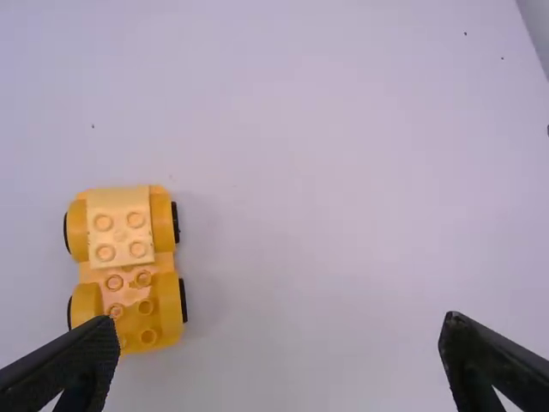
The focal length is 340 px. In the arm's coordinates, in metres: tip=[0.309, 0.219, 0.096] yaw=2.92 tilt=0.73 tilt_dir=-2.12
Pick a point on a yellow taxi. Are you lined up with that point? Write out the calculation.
Yellow taxi: pixel (120, 224)
Going straight down, the gripper lands at: (222, 308)
Offset right in the image ≈ -0.060 m
Offset up in the image ≈ 0.046 m
Image right, in the arm's axes = (cos(yaw), sin(yaw)) = (cos(2.92), sin(2.92)) = (-0.976, 0.220)
Image up, in the arm's axes = (-sin(yaw), cos(yaw)) = (-0.220, -0.976)
Move = offset right * image right + offset up * image up = -0.060 * (-0.976, 0.220) + 0.046 * (-0.220, -0.976) = (0.048, -0.058) m
New position = tip + move = (0.309, 0.219) + (0.048, -0.058) = (0.357, 0.161) m
Length of the move = sqrt(0.048^2 + (-0.058)^2) = 0.075 m
Lined up (within 0.02 m)? 0.075 >= 0.02, so no
